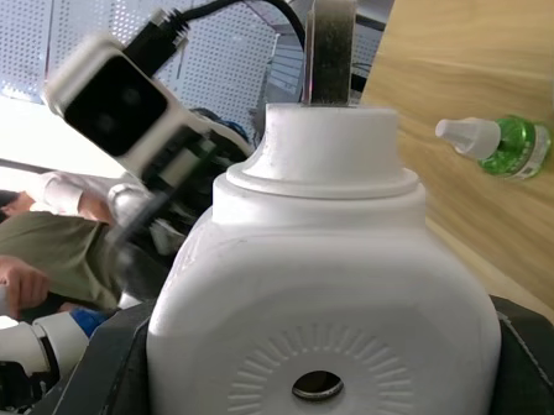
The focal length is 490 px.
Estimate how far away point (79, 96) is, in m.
0.222
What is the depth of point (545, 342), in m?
0.071
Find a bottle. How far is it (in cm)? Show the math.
Location: (510, 146)
Edge pixels: (454, 147), (549, 147)
Size in the image = 549 - 454 = 95 px
Physical size ≈ 6.8 cm
Distance from the camera = focal length * physical size / size in the image = 490 * 6.8 / 95 = 35.1 cm
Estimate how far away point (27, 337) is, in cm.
38.6
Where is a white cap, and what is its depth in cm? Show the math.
Location: (474, 138)
Edge pixels: (436, 131), (498, 142)
Size in the image = sqrt((498 - 436)^2 + (142 - 131)^2) = 63 px
Physical size ≈ 4.6 cm
Distance from the camera = focal length * physical size / size in the image = 490 * 4.6 / 63 = 35.8 cm
